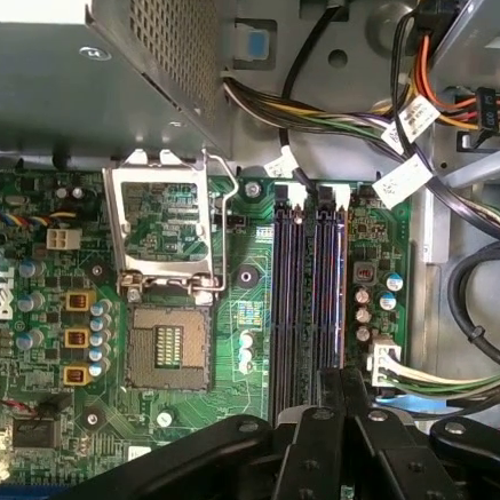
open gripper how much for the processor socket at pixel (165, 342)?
Around 4.1 cm, I'd say.
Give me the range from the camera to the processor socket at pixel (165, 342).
22.7 cm.
